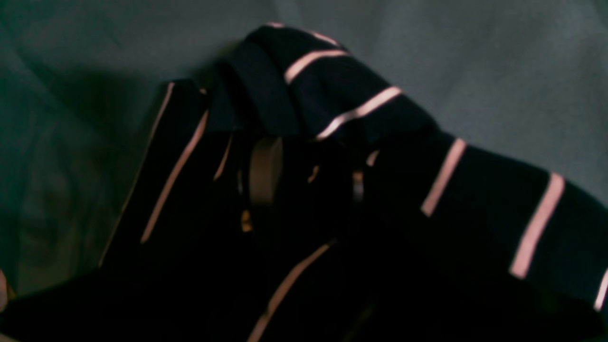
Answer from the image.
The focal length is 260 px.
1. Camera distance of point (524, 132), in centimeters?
The depth is 10.6 centimeters.
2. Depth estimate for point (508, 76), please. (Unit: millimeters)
That's 108 millimeters.
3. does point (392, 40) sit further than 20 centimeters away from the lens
no
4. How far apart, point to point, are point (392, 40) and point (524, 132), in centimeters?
Estimated: 6.8 centimeters.
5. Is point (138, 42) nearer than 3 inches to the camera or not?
no
